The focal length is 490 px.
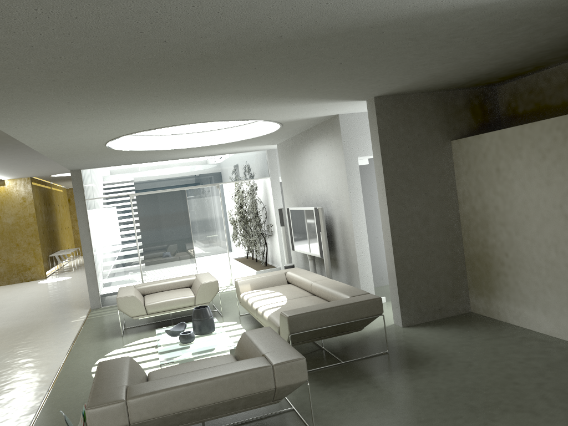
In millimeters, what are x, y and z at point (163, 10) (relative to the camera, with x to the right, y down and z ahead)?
(-584, -982, 2383)

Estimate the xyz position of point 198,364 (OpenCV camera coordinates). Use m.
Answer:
(-0.71, 1.26, 4.08)

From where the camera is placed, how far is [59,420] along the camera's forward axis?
14.4 feet

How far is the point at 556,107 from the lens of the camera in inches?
209

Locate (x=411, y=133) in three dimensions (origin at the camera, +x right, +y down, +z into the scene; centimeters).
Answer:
(150, -93, 579)

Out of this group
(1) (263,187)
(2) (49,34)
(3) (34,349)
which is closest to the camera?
(2) (49,34)

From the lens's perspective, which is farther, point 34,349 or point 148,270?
point 148,270

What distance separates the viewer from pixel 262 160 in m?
10.4

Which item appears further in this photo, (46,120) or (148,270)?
(148,270)

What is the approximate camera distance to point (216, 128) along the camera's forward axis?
26.9ft

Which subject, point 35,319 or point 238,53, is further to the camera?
point 35,319

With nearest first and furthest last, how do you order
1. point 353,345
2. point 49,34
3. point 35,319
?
point 49,34 → point 353,345 → point 35,319

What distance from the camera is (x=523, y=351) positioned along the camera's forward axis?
4.55m

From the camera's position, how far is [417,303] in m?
5.81

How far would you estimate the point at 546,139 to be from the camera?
15.0 feet

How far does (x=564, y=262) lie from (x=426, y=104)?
2.35 metres

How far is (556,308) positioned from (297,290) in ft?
10.0

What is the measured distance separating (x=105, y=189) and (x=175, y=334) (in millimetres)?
4719

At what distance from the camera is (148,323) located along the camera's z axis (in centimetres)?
771

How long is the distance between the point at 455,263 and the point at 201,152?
5.19 meters

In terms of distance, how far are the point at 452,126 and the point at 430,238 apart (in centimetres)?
139

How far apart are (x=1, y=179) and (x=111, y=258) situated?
8208mm

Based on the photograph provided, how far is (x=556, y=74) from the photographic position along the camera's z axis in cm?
525
